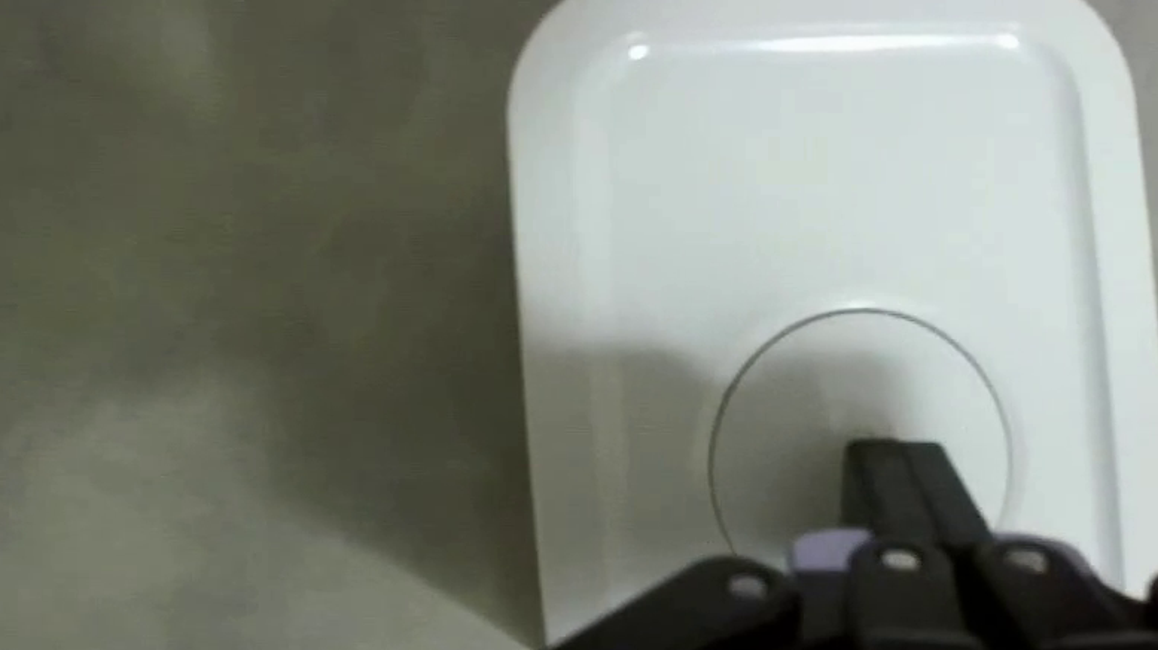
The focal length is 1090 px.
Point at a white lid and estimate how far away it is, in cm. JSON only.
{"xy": [843, 177], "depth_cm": 17.4}
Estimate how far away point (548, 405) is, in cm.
16.3
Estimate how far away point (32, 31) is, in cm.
29.8
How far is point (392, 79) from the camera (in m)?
0.317
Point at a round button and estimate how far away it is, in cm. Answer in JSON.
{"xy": [798, 409], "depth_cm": 17.1}
